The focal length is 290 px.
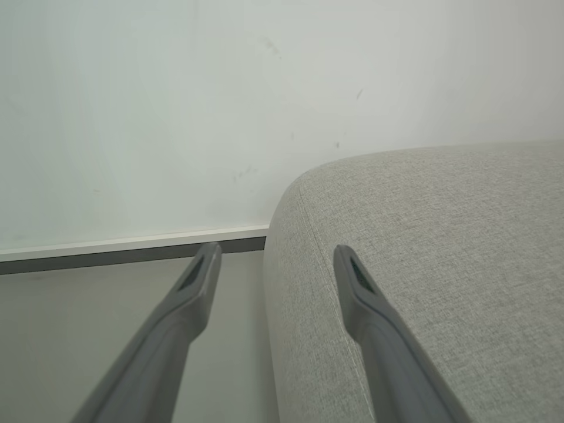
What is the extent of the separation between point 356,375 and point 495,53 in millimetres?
616

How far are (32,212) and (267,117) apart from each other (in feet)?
1.635

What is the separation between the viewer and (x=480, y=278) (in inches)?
6.33

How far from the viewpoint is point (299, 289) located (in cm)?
21.9

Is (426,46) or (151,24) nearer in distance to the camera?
(151,24)

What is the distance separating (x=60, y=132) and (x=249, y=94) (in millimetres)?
326

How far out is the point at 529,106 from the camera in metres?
0.577

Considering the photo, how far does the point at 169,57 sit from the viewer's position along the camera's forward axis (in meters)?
0.453

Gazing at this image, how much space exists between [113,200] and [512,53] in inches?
31.11

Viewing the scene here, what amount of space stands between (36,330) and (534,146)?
79.9 cm

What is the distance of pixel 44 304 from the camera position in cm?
54.9

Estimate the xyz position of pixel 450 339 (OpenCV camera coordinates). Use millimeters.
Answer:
(85, 65, 140)

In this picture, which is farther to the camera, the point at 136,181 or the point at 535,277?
the point at 136,181

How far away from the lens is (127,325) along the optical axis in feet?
1.698

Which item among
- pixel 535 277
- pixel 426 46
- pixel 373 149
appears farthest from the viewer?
pixel 373 149

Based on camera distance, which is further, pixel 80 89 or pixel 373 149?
pixel 373 149

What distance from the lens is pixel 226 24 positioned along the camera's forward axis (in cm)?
44.1

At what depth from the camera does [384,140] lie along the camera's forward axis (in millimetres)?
582

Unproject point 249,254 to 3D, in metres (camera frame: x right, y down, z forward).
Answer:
(-0.076, 0.101, 0.677)

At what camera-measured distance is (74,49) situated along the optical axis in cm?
42.8

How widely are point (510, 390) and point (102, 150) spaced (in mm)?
605

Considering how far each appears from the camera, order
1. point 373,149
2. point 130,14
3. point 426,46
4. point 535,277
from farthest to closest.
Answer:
point 373,149 → point 426,46 → point 130,14 → point 535,277

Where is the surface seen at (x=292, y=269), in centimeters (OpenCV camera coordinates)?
(0.8, 4.9, 24.0)
